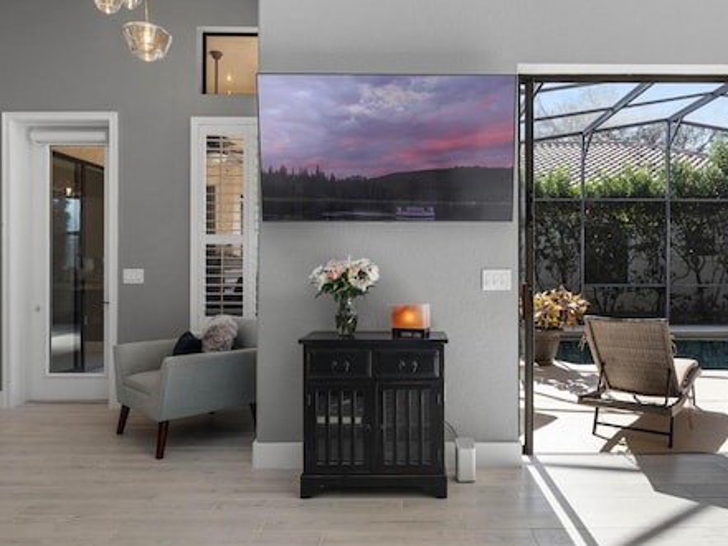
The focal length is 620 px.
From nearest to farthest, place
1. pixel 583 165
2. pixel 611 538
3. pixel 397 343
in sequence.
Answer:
pixel 611 538 < pixel 397 343 < pixel 583 165

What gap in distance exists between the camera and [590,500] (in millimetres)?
3065

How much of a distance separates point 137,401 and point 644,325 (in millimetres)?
3435

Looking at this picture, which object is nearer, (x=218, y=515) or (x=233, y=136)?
(x=218, y=515)

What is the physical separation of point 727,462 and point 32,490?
3963 mm

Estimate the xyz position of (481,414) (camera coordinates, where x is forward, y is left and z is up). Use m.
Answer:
(3.67, -0.71, -0.86)

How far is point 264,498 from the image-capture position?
10.7 ft

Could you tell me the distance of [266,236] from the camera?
3773 mm

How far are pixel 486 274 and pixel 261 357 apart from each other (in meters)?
1.44

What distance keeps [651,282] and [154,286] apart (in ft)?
25.5

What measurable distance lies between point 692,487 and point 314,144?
2835 mm

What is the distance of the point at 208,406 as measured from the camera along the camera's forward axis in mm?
4202

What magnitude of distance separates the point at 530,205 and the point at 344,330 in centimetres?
142

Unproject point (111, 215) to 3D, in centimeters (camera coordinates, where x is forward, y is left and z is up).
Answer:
(529, 205, 47)

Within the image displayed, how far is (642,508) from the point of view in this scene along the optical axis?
2934 millimetres

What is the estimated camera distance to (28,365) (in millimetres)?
5593

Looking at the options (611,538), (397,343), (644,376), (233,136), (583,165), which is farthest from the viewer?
(583,165)

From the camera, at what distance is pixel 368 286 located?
354 centimetres

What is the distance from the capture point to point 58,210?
18.5ft

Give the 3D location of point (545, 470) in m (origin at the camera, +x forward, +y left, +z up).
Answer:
(3.54, -1.07, -1.16)

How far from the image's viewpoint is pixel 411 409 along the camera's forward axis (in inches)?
128

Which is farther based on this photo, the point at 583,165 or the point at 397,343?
the point at 583,165

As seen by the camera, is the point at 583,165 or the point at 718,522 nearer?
the point at 718,522
